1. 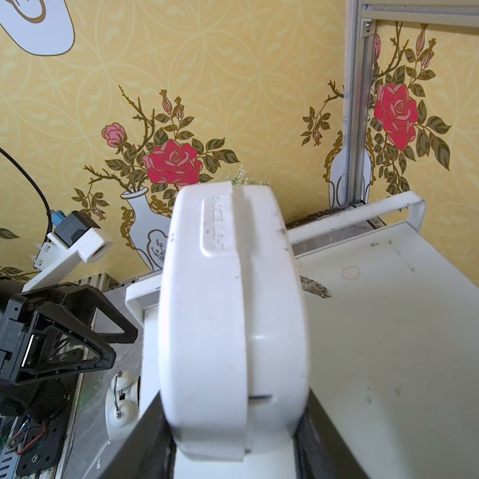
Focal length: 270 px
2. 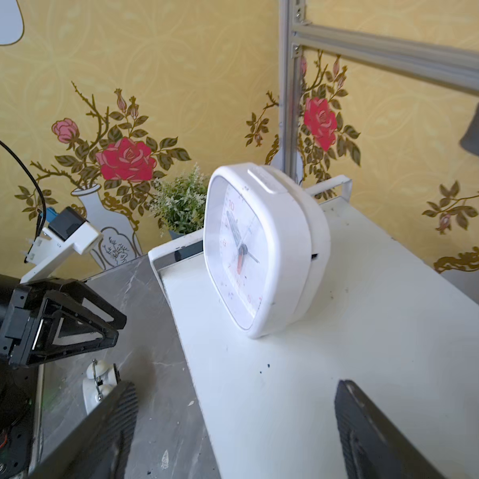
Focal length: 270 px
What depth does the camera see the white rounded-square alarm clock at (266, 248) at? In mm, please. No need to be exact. Roughly 131mm.
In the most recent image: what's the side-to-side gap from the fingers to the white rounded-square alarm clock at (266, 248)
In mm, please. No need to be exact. My estimate is 17mm right.
